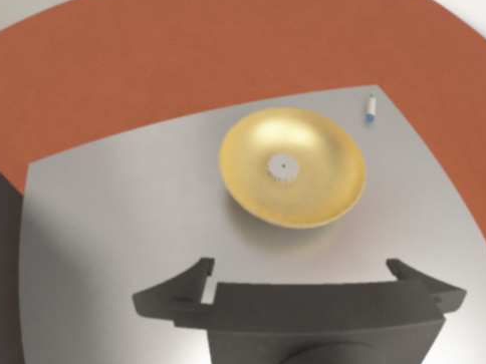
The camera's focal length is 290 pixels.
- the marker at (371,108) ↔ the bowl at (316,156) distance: 17.1 cm
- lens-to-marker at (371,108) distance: 48.8 cm
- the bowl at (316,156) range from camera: 42.8 cm
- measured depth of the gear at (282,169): 40.2 cm
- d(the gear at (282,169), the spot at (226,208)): 9.7 cm
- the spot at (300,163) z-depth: 42.5 cm
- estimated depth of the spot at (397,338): 7.9 cm
